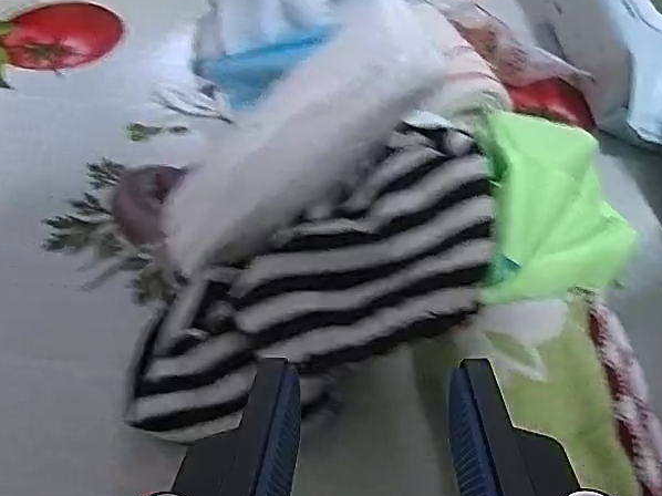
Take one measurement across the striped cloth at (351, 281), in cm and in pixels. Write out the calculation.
Physical span ≈ 11.0 cm
Endpoints: (145, 430), (489, 182)
Span in pixels = √((489 − 145)² + (430 − 182)²) = 424 px
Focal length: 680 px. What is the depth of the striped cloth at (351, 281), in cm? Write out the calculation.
Distance = focal length × physical span / span in pixels = 680 × 11.0 / 424 = 17.6 cm
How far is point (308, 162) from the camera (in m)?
0.181
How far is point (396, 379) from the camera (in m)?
0.205
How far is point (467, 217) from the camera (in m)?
0.168
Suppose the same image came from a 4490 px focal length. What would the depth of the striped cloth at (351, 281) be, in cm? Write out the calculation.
Distance = focal length × physical span / span in pixels = 4490 × 11.0 / 424 = 116.5 cm
